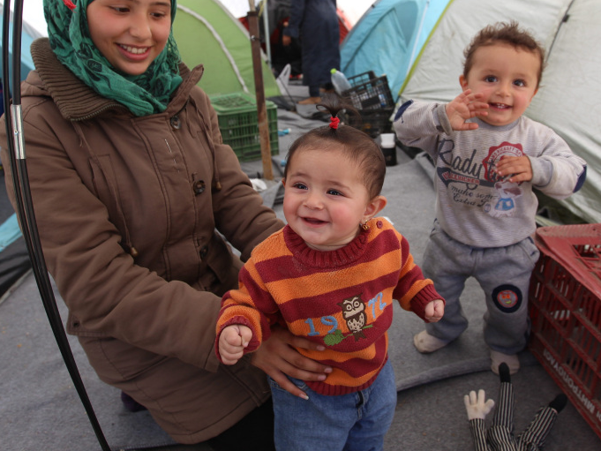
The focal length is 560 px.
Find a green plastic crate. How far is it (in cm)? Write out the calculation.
Position in the image: (244, 124)
Edge pixels: (222, 94), (272, 154)
Size in pixels = √((272 − 222)² + (154 − 94)²) = 78 px
Actual size ≈ 39.2 cm
Depth = focal length × actual size / size in pixels = 560 × 39.2 / 78 = 281.4 cm
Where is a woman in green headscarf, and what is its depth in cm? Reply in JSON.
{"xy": [144, 196], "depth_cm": 113.7}
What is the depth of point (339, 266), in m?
1.031
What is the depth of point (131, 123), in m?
1.140
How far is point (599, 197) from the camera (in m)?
1.952
